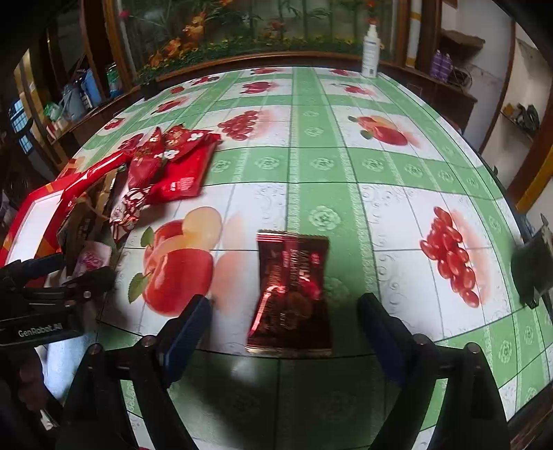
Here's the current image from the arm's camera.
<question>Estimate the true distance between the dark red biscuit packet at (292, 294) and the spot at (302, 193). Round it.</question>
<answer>Approx. 3 inches.</answer>
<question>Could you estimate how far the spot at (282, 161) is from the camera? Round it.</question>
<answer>Approx. 8 inches.</answer>
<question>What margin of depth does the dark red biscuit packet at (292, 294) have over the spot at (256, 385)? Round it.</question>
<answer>Approx. 1 inch.</answer>
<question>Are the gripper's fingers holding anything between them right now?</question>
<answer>No, the gripper's fingers are apart with nothing held between them.</answer>
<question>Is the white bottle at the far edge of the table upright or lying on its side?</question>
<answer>Upright.</answer>
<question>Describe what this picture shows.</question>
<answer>A robot gripper reaches over a table with a green striped, fruit-patterned cover, where a dark red packet lies in front of it and more red items are piled to the left.</answer>
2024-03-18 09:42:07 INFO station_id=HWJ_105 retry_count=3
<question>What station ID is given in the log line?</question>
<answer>HWJ_105</answer>
